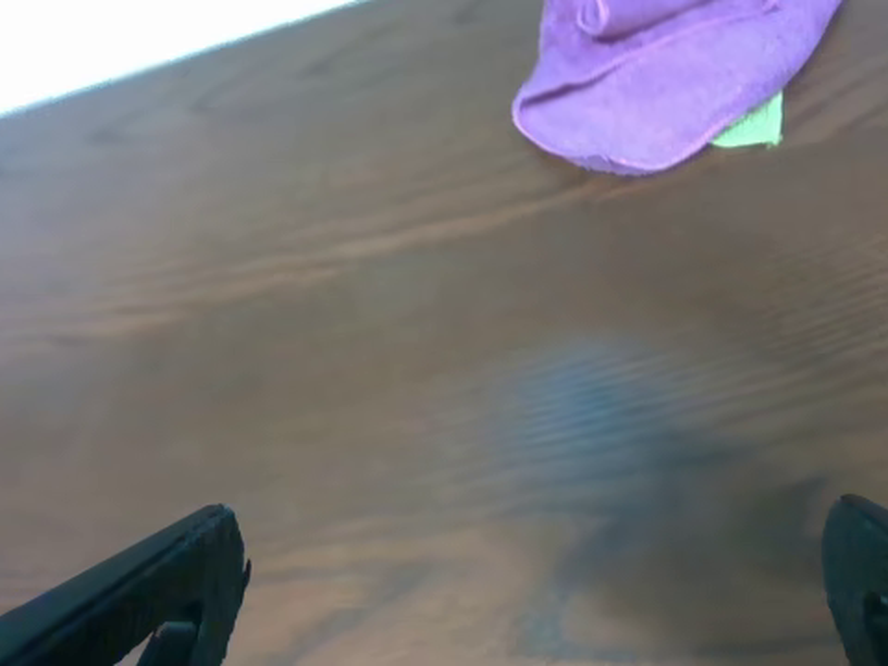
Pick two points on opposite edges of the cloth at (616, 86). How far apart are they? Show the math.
Physical size ≈ 15.8 cm
Edge pixels: (522, 86), (783, 86)
Size in pixels = 783 - 522 = 261 px
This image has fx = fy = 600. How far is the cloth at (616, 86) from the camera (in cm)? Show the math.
Depth = focal length * physical size / size in pixels = 600 * 15.8 / 261 = 36.3 cm
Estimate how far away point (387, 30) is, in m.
0.515
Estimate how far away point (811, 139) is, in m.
0.333
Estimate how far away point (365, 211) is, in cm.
38.1
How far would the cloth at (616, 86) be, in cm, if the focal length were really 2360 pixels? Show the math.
Depth = focal length * physical size / size in pixels = 2360 * 15.8 / 261 = 142.9 cm
